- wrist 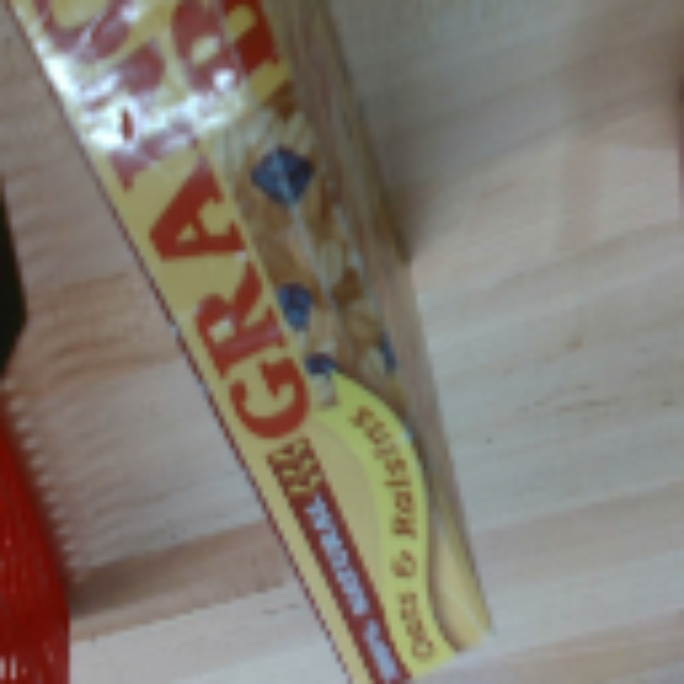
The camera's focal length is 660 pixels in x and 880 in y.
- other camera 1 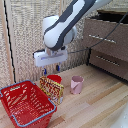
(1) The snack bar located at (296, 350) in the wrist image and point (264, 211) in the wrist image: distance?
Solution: 0.9 in
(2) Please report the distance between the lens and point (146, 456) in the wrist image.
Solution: 11.9 in
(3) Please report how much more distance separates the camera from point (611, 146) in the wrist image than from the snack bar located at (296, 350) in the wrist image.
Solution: 4.8 in
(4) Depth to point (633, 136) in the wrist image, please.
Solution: 10.0 in
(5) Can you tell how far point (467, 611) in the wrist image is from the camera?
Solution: 6.6 in
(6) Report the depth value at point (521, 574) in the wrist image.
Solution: 13.8 in
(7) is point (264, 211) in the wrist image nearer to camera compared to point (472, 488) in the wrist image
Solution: yes
